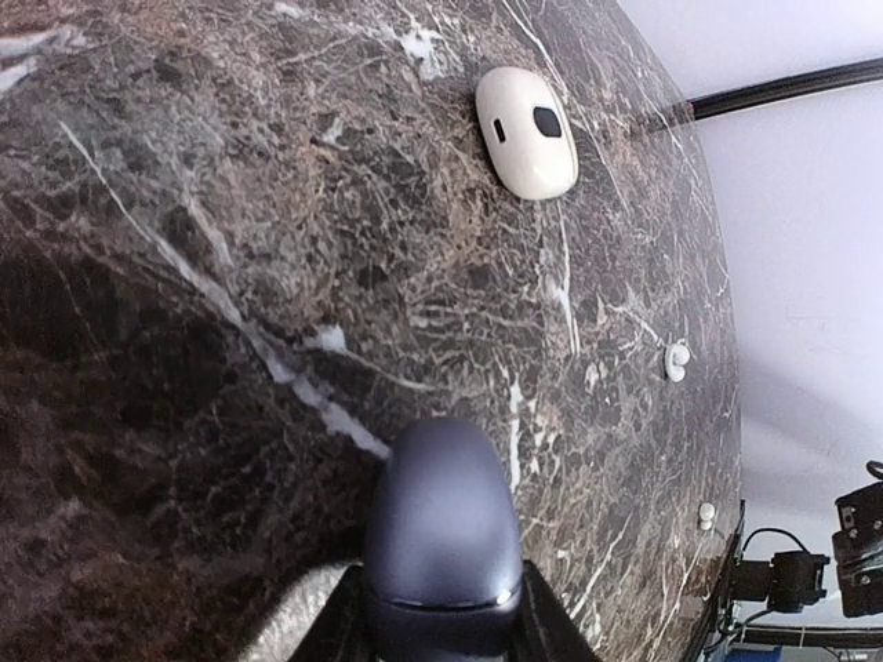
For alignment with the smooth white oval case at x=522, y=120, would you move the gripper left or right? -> right
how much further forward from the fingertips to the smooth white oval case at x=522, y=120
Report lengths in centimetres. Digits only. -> 10.6
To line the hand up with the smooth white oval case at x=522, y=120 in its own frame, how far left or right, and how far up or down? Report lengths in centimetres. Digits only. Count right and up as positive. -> [2.9, 9.3]
